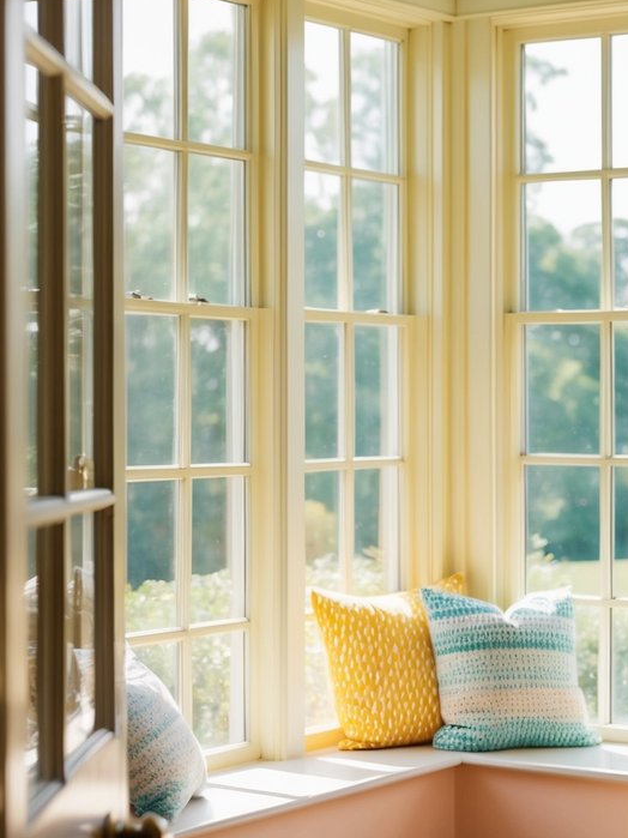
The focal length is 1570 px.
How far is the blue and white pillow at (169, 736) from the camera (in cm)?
350.0
